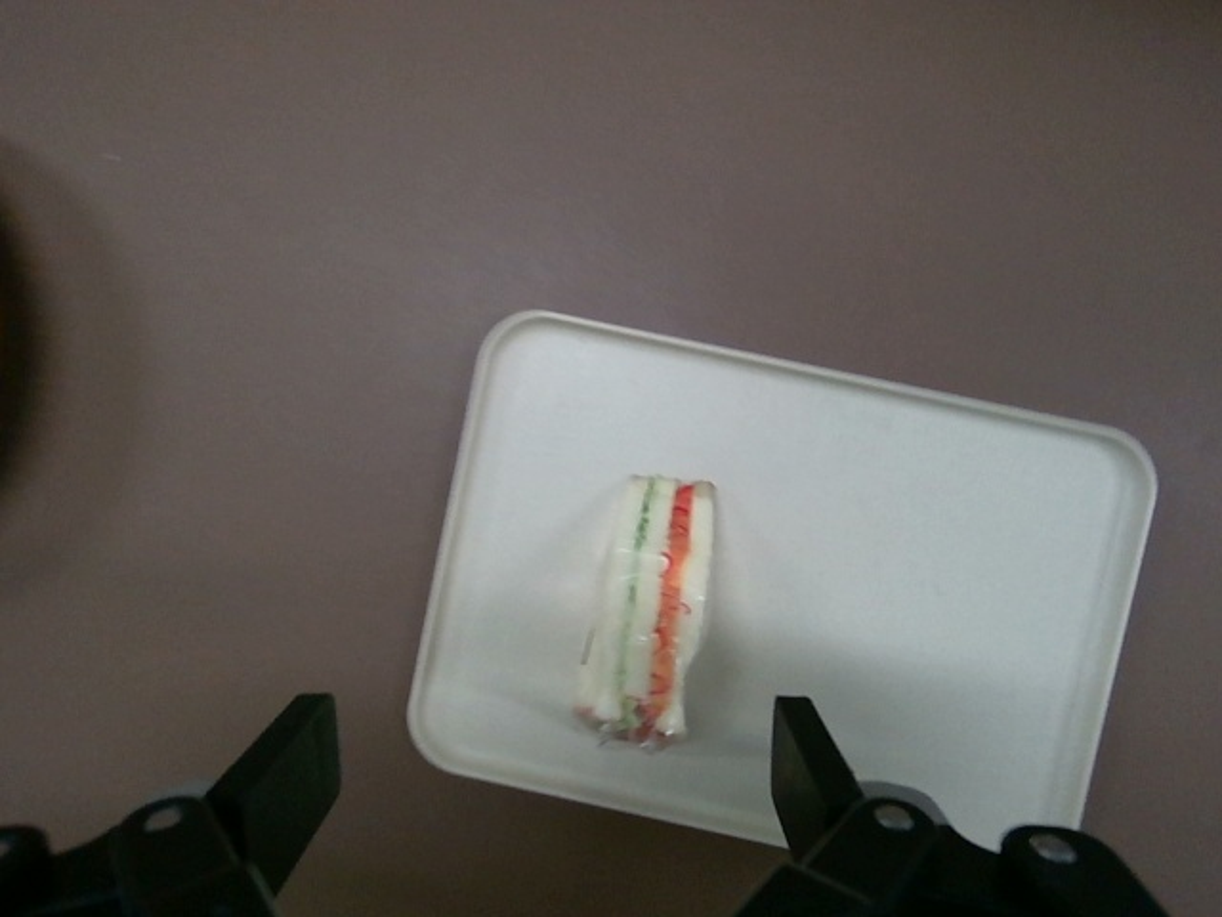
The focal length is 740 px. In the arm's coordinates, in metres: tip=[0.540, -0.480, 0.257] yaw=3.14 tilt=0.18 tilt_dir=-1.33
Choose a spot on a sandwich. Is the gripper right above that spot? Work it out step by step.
Sandwich: pixel (652, 610)
Where the gripper would land: (609, 573)
Offset right in the picture ~ 0.021 m
Offset up in the picture ~ -0.015 m
Picture right, in the arm's axes = (cos(yaw), sin(yaw)) = (cos(3.14), sin(3.14)) = (-1.000, 0.002)
Picture up, in the arm's axes = (-sin(yaw), cos(yaw)) = (-0.002, -1.000)
Move = offset right * picture right + offset up * picture up = 0.021 * (-1.000, 0.002) + (-0.015) * (-0.002, -1.000) = (-0.021, 0.015) m
New position = tip + move = (0.540, -0.480) + (-0.021, 0.015) = (0.519, -0.465) m
Distance to move = sqrt((-0.021)**2 + 0.015**2) = 0.026 m
Lined up (within 0.02 m)? 0.026 >= 0.02, so no
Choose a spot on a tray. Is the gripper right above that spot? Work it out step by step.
Tray: pixel (917, 574)
Where the gripper would land: (609, 573)
Offset right in the picture ~ 0.168 m
Offset up in the picture ~ -0.007 m
Picture right, in the arm's axes = (cos(yaw), sin(yaw)) = (cos(3.14), sin(3.14)) = (-1.000, 0.002)
Picture up, in the arm's axes = (-sin(yaw), cos(yaw)) = (-0.002, -1.000)
Move = offset right * picture right + offset up * picture up = 0.168 * (-1.000, 0.002) + (-0.007) * (-0.002, -1.000) = (-0.168, 0.007) m
New position = tip + move = (0.540, -0.480) + (-0.168, 0.007) = (0.372, -0.473) m
Distance to move = sqrt((-0.168)**2 + 0.007**2) = 0.168 m
Lined up (within 0.02 m)? 0.168 >= 0.02, so no
